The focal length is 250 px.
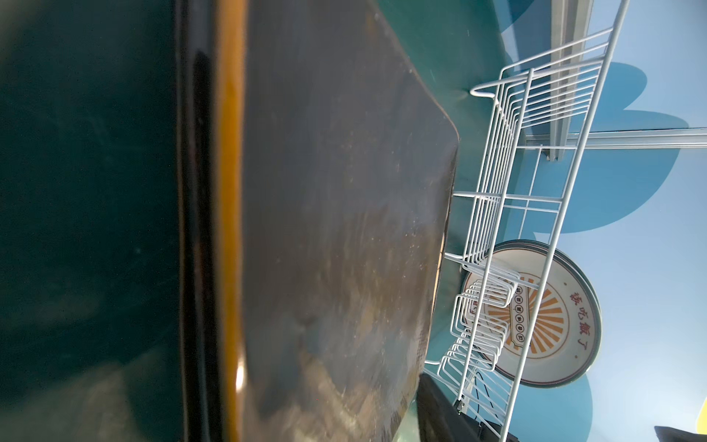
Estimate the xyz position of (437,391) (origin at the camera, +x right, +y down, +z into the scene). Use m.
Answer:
(0.033, 0.050, 0.090)

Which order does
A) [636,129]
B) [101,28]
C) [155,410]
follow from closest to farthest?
[101,28], [155,410], [636,129]

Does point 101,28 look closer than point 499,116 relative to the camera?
Yes

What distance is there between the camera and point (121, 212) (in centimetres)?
7.8

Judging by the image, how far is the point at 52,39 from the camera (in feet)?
0.20

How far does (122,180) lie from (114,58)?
32mm

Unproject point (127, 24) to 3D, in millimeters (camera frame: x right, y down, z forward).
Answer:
(-63, -59, 71)

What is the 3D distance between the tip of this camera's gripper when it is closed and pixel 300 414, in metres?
0.06

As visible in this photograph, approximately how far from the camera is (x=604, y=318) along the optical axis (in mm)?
724

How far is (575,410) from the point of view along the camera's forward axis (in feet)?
2.55

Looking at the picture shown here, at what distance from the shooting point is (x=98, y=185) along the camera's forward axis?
73mm

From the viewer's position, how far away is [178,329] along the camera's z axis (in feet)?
0.32

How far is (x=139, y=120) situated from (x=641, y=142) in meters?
1.03

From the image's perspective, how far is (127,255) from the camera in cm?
8.1

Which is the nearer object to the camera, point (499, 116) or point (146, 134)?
point (146, 134)

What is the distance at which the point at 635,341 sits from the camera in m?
0.69

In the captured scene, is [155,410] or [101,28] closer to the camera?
[101,28]

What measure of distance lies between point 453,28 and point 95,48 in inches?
10.07

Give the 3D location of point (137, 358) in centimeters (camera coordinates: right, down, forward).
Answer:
(-7.7, 3.8, 9.0)

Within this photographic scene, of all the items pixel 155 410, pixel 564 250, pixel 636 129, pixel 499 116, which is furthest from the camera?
pixel 564 250

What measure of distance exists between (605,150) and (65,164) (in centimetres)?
104.4

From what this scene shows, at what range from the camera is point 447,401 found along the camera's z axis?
0.08 metres

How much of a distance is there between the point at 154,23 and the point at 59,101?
0.03m

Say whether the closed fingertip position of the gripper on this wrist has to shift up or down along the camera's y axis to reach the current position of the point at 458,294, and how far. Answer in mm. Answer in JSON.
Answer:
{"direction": "down", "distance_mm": 29}

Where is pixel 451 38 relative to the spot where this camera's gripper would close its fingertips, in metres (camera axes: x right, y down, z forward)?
(0.092, -0.222, 0.124)

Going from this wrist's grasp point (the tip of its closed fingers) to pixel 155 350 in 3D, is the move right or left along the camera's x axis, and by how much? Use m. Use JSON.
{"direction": "left", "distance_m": 0.072}
